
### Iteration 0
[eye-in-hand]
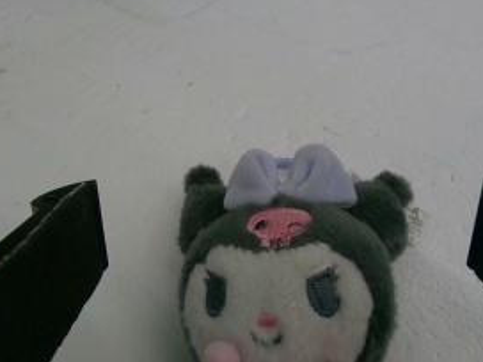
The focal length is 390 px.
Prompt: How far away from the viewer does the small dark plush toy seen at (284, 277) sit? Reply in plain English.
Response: Looks like 9.5 centimeters.

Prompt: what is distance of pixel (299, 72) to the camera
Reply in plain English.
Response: 23.4 centimeters.

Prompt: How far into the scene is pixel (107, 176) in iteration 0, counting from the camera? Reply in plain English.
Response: I'd estimate 19.0 centimeters.

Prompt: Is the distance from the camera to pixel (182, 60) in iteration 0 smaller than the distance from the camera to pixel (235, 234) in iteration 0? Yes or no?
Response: No


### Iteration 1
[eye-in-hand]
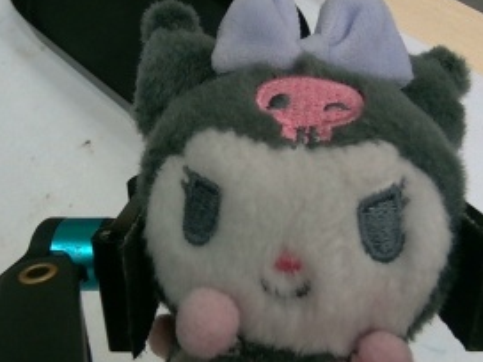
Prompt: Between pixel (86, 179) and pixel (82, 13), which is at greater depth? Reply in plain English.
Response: The farther one is pixel (82, 13).

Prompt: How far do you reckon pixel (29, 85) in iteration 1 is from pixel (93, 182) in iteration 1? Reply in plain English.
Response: Estimated: 11.5 centimeters.


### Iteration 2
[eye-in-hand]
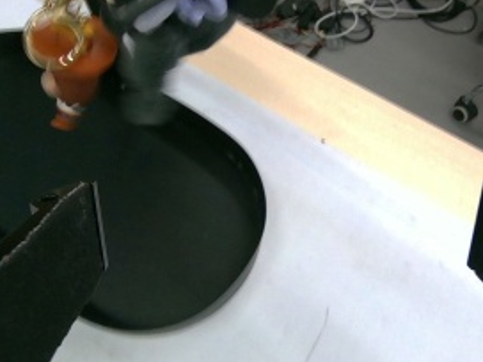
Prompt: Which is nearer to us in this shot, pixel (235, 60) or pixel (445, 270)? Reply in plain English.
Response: That's pixel (445, 270).

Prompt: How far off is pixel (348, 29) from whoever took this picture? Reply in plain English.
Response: Roughly 125.9 centimeters from the viewpoint.

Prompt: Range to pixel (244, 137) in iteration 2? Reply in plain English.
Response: 30.7 centimeters.

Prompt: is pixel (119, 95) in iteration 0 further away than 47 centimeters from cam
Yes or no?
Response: No


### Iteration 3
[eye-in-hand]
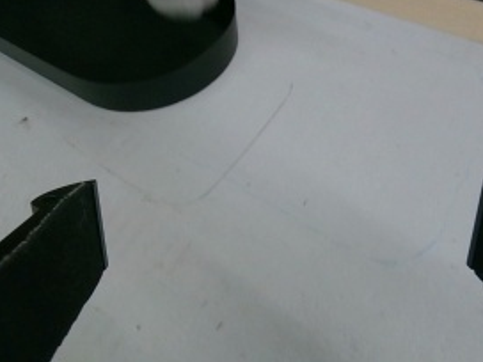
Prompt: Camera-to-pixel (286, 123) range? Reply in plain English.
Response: The camera is 27.2 centimeters from pixel (286, 123).

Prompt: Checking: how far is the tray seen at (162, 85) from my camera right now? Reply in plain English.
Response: Looks like 27.4 centimeters.

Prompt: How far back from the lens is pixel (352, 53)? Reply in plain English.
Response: I'd say 30.1 centimeters.

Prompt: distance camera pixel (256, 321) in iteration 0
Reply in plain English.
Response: Roughly 9.4 centimeters.

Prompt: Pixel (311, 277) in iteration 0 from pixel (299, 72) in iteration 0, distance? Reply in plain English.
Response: Around 16.7 centimeters, point to point.

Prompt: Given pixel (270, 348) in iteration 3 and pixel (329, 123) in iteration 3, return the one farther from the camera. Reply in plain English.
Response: The farther one is pixel (329, 123) in iteration 3.

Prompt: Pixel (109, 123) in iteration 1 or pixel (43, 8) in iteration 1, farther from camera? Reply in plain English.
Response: My answer is pixel (43, 8) in iteration 1.

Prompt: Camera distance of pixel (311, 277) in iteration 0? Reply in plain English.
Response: About 9.6 centimeters.

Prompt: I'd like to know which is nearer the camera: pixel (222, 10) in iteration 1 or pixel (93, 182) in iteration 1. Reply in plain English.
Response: Pixel (93, 182) in iteration 1 is nearer.

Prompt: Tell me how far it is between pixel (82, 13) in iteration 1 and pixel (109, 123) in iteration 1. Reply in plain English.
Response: Approximately 12.6 centimeters.

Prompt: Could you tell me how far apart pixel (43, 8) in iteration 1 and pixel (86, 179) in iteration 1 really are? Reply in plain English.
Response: 19.1 centimeters or so.

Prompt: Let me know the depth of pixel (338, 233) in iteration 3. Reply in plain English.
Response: Roughly 22.6 centimeters.

